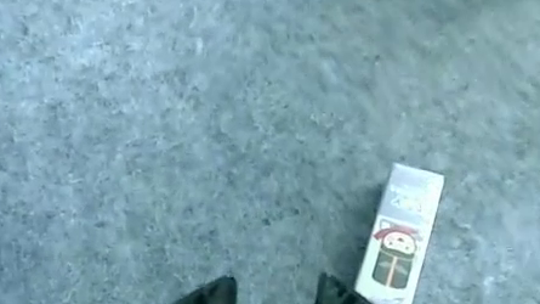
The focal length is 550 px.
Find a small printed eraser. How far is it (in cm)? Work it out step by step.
Location: (388, 277)
Endpoints: (370, 237), (425, 252)
Size in pixels = √((425 - 370)² + (252 - 237)²) = 57 px
Physical size ≈ 1.6 cm
Distance = focal length · physical size / size in pixels = 550 · 1.6 / 57 = 15.4 cm
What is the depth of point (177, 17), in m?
0.204
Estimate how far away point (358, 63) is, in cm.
19.4
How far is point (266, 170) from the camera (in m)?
0.180
